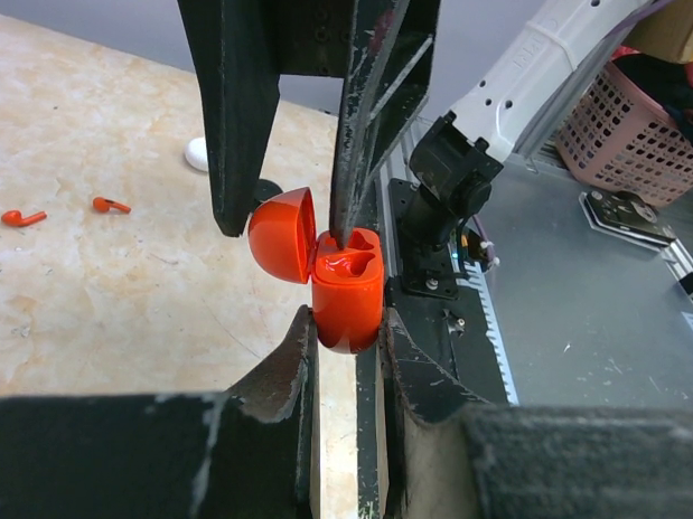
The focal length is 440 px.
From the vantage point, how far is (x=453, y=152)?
434 millimetres

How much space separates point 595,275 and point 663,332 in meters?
0.111

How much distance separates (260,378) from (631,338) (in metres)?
0.604

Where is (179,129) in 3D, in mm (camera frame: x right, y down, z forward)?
(-207, -162, 542)

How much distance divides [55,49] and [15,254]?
0.349m

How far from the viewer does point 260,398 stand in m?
0.079

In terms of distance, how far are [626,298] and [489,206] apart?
0.750 feet

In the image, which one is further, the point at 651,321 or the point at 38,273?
the point at 651,321

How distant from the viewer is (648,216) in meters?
0.755

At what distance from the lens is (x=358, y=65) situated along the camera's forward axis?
11.7cm

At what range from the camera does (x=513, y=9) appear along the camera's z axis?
2.128 ft

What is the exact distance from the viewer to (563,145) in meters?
0.840

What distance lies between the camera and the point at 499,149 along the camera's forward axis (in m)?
0.420

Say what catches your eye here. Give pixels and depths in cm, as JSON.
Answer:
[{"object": "orange-red charging case", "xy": [346, 295], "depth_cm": 11.5}]

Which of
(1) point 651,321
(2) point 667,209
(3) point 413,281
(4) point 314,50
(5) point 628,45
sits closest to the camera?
(4) point 314,50

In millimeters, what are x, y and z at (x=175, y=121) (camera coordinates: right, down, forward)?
(-215, -174, 549)

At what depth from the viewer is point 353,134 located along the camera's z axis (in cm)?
12.1

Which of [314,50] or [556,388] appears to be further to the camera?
[556,388]
